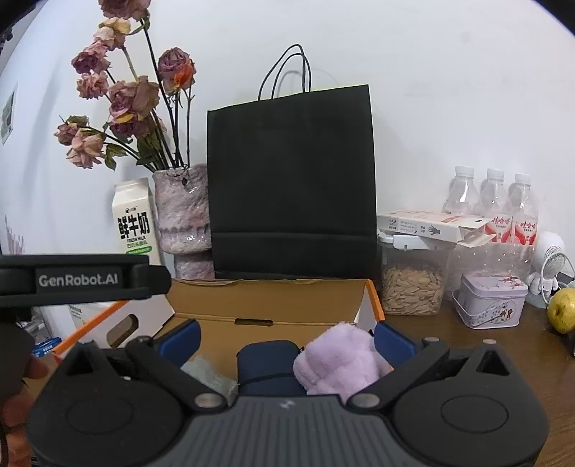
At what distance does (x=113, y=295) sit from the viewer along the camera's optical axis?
0.101 metres

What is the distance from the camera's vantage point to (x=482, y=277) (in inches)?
12.81

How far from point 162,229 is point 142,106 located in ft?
0.695

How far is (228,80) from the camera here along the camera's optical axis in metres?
0.428

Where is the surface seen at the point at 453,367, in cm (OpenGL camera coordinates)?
(5.7, -3.7, -7.4)

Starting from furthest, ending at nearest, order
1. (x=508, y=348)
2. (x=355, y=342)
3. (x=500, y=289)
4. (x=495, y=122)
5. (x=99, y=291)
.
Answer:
(x=495, y=122)
(x=500, y=289)
(x=508, y=348)
(x=355, y=342)
(x=99, y=291)

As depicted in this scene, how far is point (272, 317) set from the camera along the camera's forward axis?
377 millimetres

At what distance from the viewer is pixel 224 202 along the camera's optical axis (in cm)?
39.4

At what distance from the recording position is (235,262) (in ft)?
1.365

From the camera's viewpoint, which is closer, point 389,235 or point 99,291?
point 99,291

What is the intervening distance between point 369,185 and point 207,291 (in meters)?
0.270

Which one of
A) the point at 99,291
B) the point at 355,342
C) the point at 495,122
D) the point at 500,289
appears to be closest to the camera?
the point at 99,291

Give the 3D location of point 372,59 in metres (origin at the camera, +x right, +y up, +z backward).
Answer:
(0.144, 0.342, -0.346)

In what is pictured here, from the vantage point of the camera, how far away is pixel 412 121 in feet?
1.204

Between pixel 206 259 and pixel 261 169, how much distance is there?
0.625 feet

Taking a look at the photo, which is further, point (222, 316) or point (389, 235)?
point (222, 316)

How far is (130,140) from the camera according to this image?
405mm

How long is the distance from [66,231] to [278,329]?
3.067 feet

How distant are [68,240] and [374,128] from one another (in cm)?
105.0

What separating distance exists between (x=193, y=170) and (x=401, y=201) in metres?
0.348

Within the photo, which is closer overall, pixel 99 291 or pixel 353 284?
pixel 99 291

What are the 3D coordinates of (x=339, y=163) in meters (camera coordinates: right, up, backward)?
(0.063, 0.122, -0.319)

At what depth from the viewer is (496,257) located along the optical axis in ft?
1.125
